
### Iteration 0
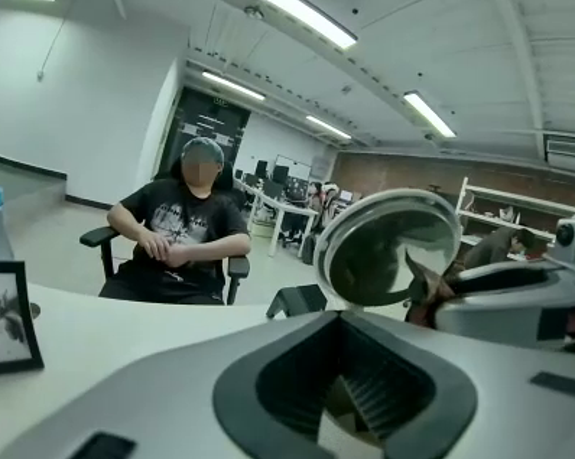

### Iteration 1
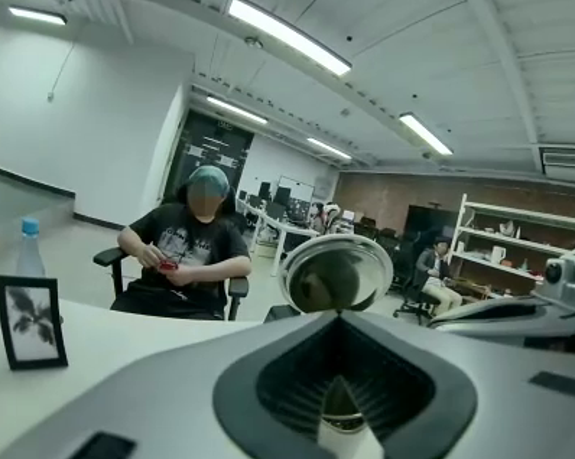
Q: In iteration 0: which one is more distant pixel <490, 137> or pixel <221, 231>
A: pixel <490, 137>
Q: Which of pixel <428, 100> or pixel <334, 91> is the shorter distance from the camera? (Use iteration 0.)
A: pixel <428, 100>
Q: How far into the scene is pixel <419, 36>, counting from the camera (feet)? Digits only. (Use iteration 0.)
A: 5
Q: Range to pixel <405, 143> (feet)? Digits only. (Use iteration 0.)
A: 13
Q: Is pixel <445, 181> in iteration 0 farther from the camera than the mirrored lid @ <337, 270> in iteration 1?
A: Yep.
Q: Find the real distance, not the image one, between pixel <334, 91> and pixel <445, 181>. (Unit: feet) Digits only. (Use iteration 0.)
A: 9
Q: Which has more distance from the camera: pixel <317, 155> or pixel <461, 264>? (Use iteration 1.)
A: pixel <317, 155>
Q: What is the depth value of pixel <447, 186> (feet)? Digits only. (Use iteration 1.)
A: 11
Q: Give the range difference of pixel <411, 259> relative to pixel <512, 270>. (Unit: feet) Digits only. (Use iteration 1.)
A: 5
